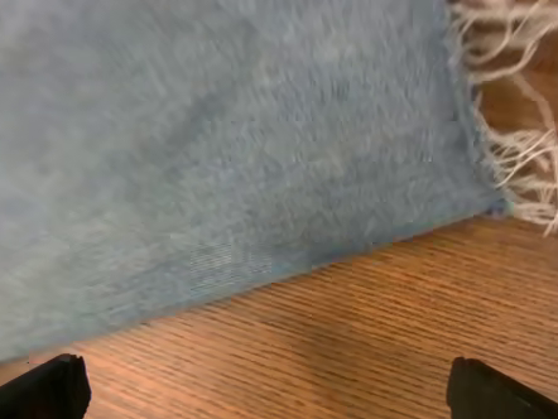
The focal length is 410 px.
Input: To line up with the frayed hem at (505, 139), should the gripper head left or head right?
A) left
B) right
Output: B
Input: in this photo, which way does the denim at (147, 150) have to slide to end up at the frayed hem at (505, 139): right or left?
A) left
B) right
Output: B
